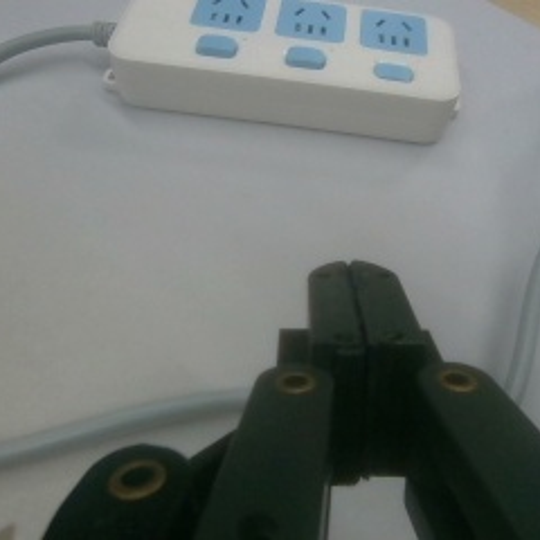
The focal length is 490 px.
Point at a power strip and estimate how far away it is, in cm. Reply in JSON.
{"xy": [343, 68], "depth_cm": 22.9}
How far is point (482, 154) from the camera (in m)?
0.25
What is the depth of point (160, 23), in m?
0.23
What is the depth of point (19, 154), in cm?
22.2
